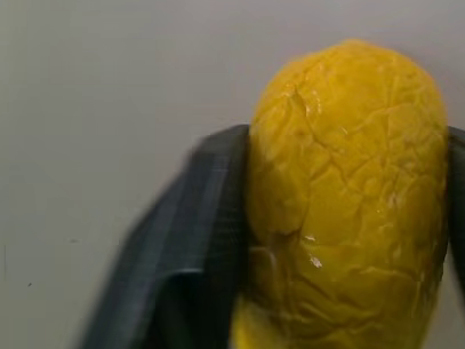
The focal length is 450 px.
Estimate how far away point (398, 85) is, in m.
0.09
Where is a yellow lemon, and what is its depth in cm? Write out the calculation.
Position in the image: (345, 208)
Endpoints: (247, 211), (446, 226)
Size in the image = √((446 - 247)² + (226 - 211)²) = 200 px
Actual size ≈ 3.5 cm
Distance = focal length · actual size / size in the image = 450 · 3.5 / 200 = 7.9 cm
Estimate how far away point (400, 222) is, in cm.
7.3
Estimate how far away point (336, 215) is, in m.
0.07
